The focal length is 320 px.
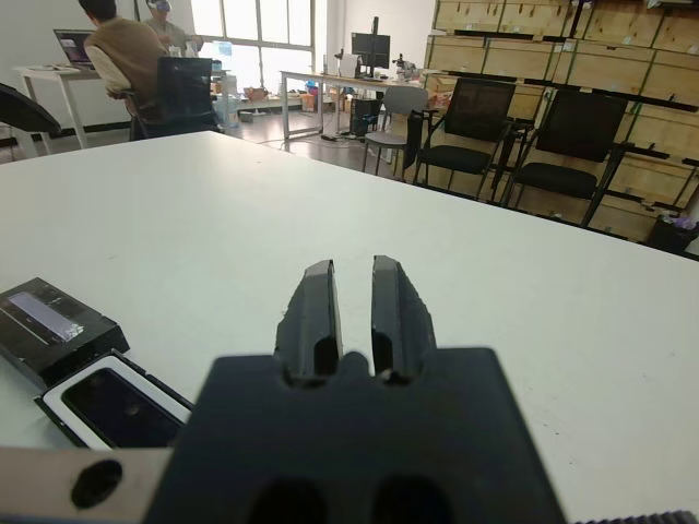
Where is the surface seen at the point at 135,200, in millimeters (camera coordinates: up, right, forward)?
(117, -331, 475)

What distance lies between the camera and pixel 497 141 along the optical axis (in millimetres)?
2189

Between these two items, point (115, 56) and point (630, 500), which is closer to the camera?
point (630, 500)

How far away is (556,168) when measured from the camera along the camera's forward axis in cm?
209.3

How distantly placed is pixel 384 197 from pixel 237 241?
0.28 m

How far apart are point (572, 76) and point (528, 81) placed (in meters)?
0.35

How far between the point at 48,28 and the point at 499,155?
3952 mm

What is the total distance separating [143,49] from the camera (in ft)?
6.33

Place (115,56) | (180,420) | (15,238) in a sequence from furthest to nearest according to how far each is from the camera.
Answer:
(115,56), (15,238), (180,420)

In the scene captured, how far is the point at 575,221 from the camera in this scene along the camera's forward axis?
218.8cm

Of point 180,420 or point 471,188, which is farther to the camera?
point 471,188

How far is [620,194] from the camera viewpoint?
2.15 m

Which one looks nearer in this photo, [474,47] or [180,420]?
[180,420]

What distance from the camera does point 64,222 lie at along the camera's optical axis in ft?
1.31

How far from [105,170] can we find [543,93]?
2.62 metres

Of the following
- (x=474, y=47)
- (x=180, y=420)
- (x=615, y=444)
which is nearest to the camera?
(x=180, y=420)

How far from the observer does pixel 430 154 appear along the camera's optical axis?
2213 millimetres

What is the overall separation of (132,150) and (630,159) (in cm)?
263.3

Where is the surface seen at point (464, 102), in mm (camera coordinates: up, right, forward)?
(1297, 754, 2357)

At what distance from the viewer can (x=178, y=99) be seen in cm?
206.1

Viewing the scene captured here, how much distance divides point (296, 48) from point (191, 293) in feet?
17.21

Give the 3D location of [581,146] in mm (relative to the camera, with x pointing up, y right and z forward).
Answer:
(848, 1401, 2047)

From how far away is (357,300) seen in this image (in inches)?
12.58
